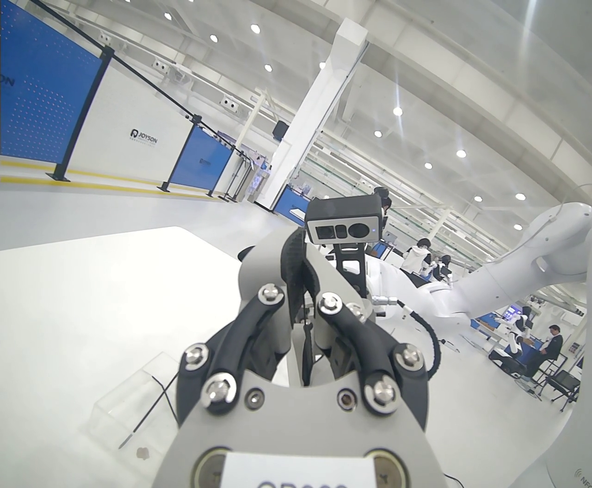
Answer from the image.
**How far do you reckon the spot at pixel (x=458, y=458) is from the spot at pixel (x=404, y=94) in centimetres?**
553 cm

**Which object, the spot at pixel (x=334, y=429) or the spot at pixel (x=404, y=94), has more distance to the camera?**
the spot at pixel (x=404, y=94)

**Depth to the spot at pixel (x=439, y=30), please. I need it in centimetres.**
307 cm

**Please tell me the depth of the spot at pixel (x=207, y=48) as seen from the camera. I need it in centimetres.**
482 cm

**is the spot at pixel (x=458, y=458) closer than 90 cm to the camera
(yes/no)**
no

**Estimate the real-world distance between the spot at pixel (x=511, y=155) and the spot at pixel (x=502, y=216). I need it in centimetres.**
180 cm

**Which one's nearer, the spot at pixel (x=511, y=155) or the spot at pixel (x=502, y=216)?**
the spot at pixel (x=511, y=155)

